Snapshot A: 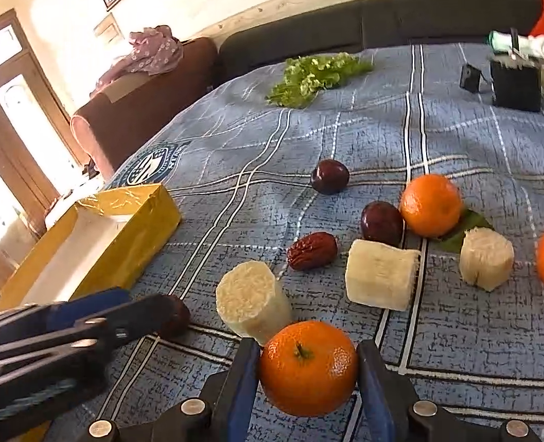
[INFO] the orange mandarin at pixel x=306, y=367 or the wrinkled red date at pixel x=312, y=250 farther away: wrinkled red date
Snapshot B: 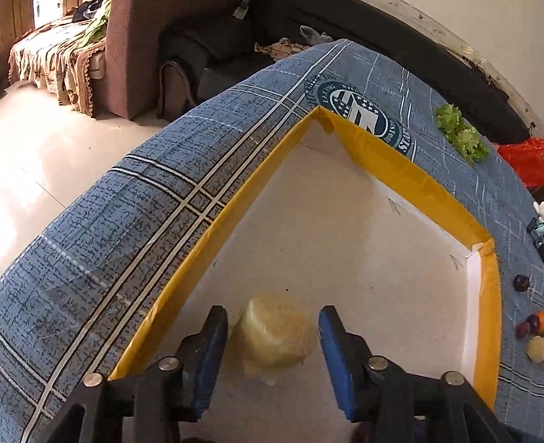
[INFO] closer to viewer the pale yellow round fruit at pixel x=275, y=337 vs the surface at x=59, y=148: pale yellow round fruit at pixel x=275, y=337
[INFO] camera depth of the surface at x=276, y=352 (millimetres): 100
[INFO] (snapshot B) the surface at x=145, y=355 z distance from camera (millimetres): 92
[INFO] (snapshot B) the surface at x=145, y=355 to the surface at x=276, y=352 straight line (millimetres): 57
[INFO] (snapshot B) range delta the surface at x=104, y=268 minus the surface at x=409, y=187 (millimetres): -101
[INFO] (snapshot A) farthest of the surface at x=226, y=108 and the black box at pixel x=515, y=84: surface at x=226, y=108
